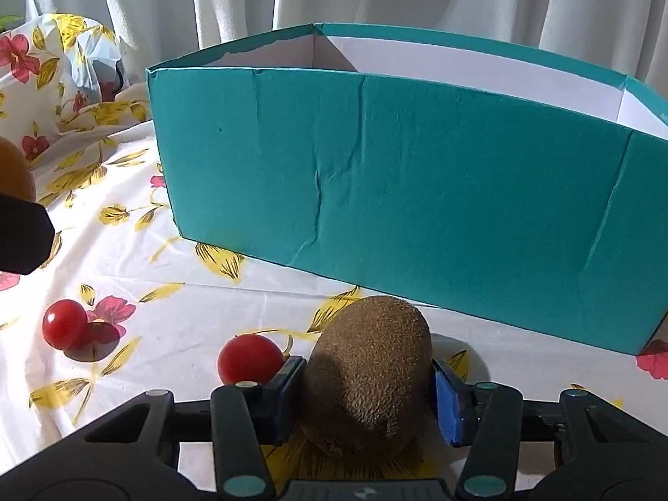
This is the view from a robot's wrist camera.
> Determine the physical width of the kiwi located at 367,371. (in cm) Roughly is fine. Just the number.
4
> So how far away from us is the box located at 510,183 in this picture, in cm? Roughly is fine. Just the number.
15
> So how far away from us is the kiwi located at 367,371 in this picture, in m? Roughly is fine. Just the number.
0.12
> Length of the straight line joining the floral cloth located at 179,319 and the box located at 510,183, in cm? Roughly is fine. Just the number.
17
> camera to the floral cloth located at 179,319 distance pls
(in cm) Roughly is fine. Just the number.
19
